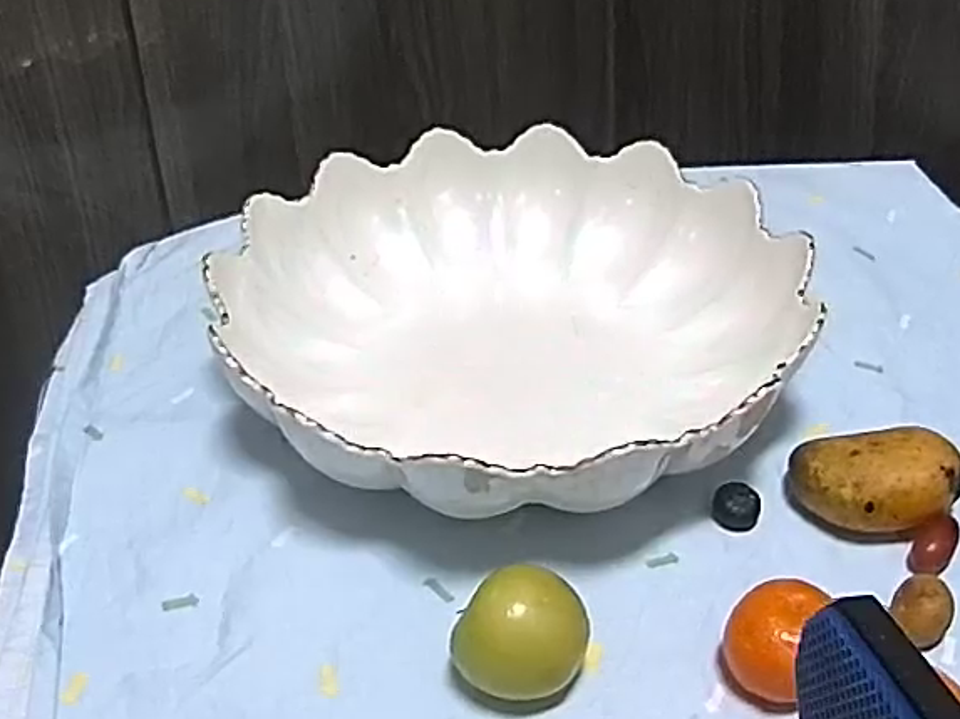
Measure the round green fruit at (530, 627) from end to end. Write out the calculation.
True size: about 4.9 cm
Endpoints: (481, 701), (562, 580)
Size in the image = sqrt((562 - 481)^2 + (701 - 580)^2) = 146 px
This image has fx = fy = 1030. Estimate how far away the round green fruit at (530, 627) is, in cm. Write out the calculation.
Distance from the camera = focal length * true size / size in the image = 1030 * 4.9 / 146 = 34.6 cm
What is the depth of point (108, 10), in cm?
61.3
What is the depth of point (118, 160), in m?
0.659
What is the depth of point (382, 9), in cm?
73.4
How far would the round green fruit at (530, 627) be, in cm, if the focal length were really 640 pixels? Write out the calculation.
Distance from the camera = focal length * true size / size in the image = 640 * 4.9 / 146 = 21.5 cm
